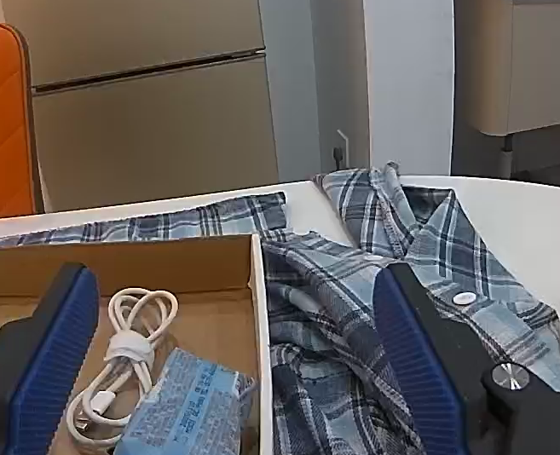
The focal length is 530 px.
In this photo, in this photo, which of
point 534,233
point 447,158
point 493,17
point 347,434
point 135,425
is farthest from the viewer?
point 447,158

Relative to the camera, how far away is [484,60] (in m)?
1.265

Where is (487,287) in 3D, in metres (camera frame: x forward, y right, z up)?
(0.305, 0.127, -0.040)

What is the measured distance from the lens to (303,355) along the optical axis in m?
0.279

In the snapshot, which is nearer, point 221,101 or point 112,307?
point 112,307

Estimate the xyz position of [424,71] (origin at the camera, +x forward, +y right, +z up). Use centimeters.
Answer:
(119.6, 35.5, 36.7)

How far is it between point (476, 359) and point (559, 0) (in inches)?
56.19

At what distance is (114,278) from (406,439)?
202mm

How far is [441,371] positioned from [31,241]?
0.390 metres

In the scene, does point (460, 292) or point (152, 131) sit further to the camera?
point (152, 131)

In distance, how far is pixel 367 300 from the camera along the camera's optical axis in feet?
0.872

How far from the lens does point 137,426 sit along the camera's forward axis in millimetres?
185

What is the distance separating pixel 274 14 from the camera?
1.505 m

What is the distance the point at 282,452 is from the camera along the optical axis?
0.746ft

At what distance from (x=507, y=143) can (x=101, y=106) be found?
1385 millimetres

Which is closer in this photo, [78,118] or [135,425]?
[135,425]

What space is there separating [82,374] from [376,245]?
0.208 m

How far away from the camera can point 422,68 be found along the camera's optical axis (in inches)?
46.87

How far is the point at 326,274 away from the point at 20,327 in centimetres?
21.0

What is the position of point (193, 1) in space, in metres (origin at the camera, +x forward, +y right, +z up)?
(0.943, -0.168, 0.438)

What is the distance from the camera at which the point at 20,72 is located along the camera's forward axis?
439 millimetres

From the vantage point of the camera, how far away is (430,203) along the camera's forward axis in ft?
1.245

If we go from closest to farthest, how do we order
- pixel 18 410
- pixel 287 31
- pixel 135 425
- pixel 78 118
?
pixel 18 410 < pixel 135 425 < pixel 78 118 < pixel 287 31
